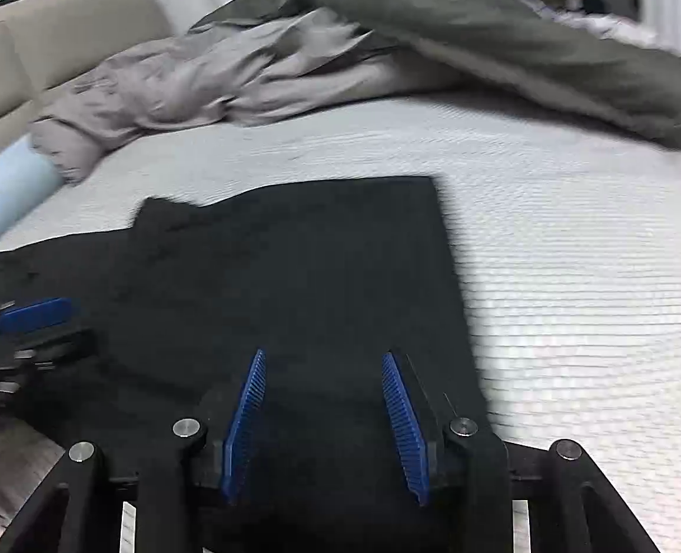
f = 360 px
Looking at this photo, what's the depth of the dark olive bag at (512,36)? (in centimeters) The dark olive bag at (512,36) has a depth from the camera of 38.1 cm.
Give me the range from the camera to the point at (169,92). (in centimeters) The scene depth at the point at (169,92) is 63.8 cm.
Tell me how far into the scene the point at (492,75) sits, measured from the camera. (in centimeters) From where the picture was taken, the point at (492,75) is about 42.7 cm away.
How far does the camera sit from the point at (144,404)? (in centimeters) The point at (144,404) sits 15.8 cm from the camera.
How far does the point at (320,491) lie from the point of view of this shot? (in centimeters) The estimated depth of the point at (320,491) from the camera is 11.5 cm.
Would the point at (440,408) be farther from the viewpoint than the point at (517,75)? (yes/no) No
How far off is the point at (557,62) from whoever took this picture? (in centimeters) In this image, the depth of the point at (557,62) is roughly 36.6 cm.
